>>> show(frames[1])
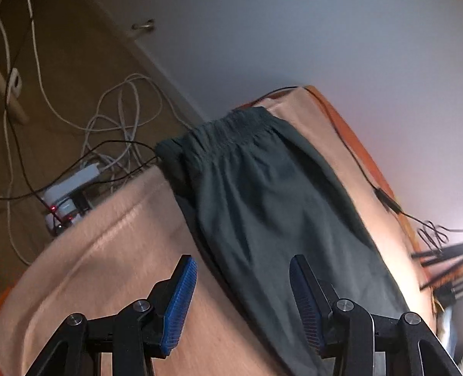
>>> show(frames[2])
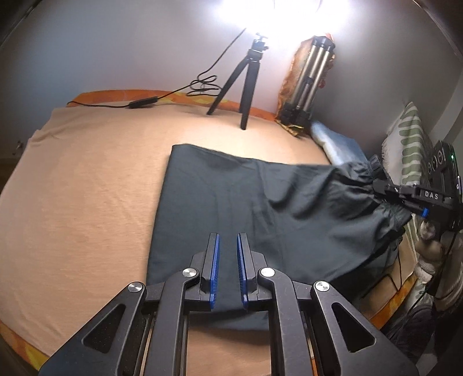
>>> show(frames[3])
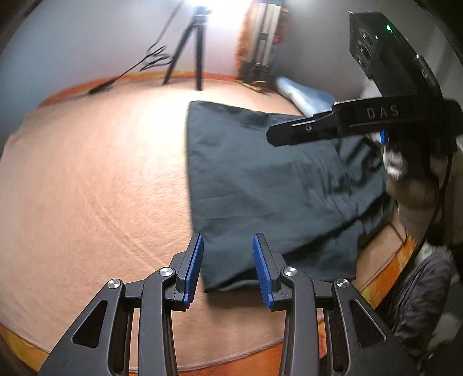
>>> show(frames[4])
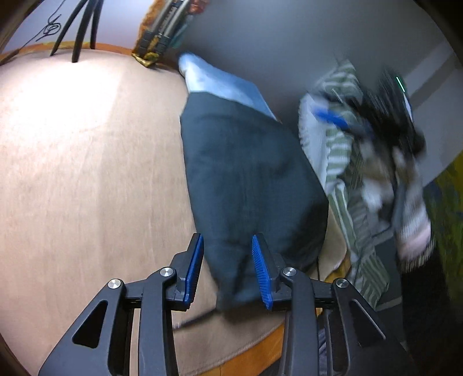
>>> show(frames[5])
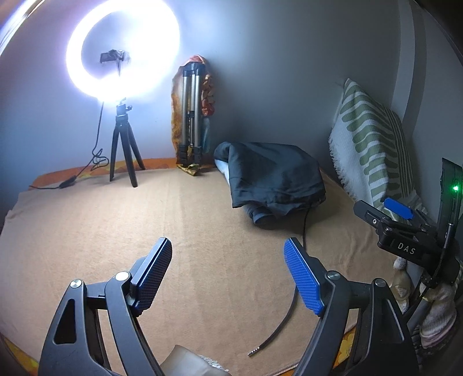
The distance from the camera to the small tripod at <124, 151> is 32.9 centimetres.
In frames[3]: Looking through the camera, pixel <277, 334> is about 10.4 centimetres away.
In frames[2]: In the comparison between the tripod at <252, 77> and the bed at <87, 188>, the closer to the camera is the bed.
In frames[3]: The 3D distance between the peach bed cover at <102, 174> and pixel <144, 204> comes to 6.0 centimetres.
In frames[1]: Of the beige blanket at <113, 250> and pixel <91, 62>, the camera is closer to the beige blanket at <113, 250>.
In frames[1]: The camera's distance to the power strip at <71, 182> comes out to 33.7 centimetres.
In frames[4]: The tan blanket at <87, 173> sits 10.9 centimetres from the camera.
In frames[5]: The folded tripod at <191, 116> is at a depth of 39.5 centimetres.
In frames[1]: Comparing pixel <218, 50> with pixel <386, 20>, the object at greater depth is pixel <218, 50>.
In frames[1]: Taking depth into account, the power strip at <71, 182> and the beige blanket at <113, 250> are 31.1 centimetres apart.
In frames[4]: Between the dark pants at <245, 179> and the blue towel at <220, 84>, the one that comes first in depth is the dark pants.
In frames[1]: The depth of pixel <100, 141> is 46.3 centimetres.
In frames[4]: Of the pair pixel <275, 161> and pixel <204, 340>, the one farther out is pixel <275, 161>.
